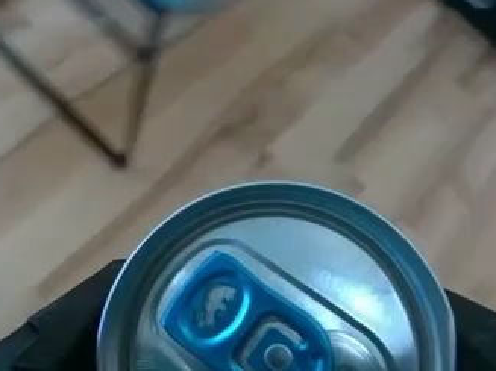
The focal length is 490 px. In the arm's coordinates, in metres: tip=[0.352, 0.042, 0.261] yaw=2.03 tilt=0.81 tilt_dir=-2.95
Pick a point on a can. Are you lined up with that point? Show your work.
Can: pixel (278, 330)
Going straight down, the gripper lands at: (259, 285)
Offset right in the image ≈ -0.007 m, ignoring height (the point only appears right of the landing spot because of the viewpoint)
Offset up in the image ≈ -0.014 m
Image right, in the arm's axes = (cos(yaw), sin(yaw)) = (cos(2.03), sin(2.03)) = (-0.443, 0.896)
Image up, in the arm's axes = (-sin(yaw), cos(yaw)) = (-0.896, -0.443)
Move = offset right × image right + offset up × image up = -0.007 × (-0.443, 0.896) + (-0.014) × (-0.896, -0.443) = (0.016, 0.000) m
Goal = tip + move = (0.352, 0.042) + (0.016, 0.000) = (0.368, 0.042) m
Length of the move = √(0.016² + 0.000²) = 0.016 m
Lined up (within 0.02 m)? 0.016 < 0.02, so yes
